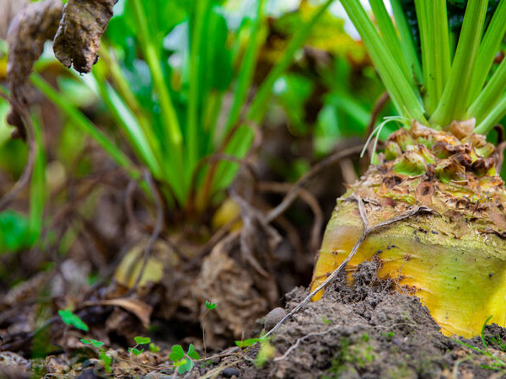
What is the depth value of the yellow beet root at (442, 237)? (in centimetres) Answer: The photo places the yellow beet root at (442, 237) at a depth of 30.6cm.
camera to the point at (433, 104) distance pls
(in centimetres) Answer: The camera sees the point at (433, 104) at a depth of 35.1cm.
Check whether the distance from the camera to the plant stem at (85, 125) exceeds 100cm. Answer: nope
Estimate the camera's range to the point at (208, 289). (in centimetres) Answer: From where the picture was taken, the point at (208, 289) is about 42.0cm away.
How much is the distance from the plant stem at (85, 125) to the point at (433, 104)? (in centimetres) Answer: A string stretched from the plant stem at (85, 125) to the point at (433, 104) would measure 29.9cm.
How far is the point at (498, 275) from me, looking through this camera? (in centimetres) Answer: Measured from the camera, the point at (498, 275) is 30.5cm away.
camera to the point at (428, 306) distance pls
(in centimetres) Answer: The range from the camera to the point at (428, 306) is 29.8cm.
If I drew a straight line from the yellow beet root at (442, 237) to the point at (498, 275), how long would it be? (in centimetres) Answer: The actual distance between the yellow beet root at (442, 237) and the point at (498, 275) is close to 3.6cm.
